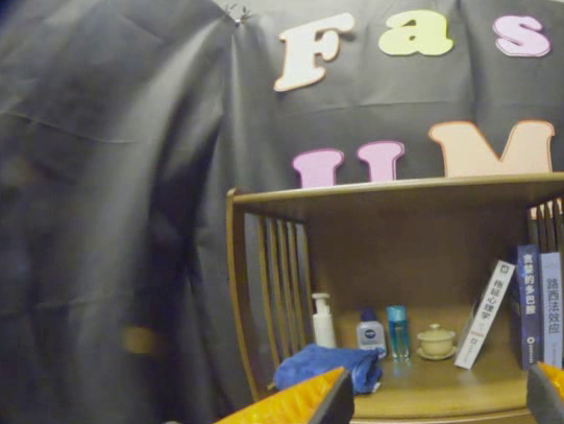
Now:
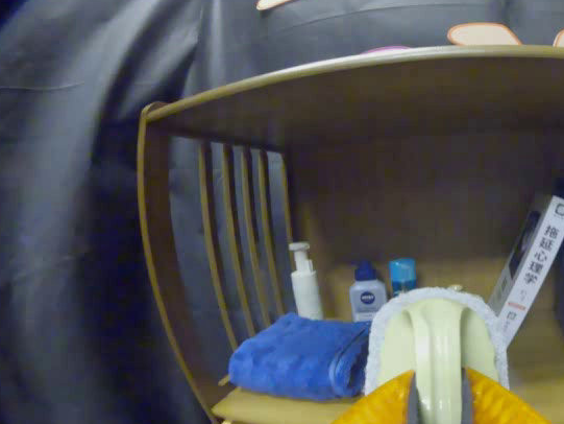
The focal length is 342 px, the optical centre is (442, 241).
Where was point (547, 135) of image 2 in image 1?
[500, 213]
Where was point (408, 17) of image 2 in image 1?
[398, 113]
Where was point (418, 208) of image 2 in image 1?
[406, 268]
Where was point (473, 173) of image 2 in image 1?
[446, 243]
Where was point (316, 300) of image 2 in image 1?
[331, 335]
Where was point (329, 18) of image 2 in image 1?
[336, 109]
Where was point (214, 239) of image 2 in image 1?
[268, 286]
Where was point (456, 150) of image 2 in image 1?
[433, 226]
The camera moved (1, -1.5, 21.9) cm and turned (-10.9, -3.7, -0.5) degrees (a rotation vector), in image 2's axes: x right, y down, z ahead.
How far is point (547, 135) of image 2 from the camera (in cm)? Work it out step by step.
In image 1: (500, 213)
Lens distortion: too large to triangulate
Depth ≈ 55.3 cm
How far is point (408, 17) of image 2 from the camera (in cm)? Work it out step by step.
In image 1: (398, 113)
Lens distortion: too large to triangulate
Depth ≈ 60.3 cm
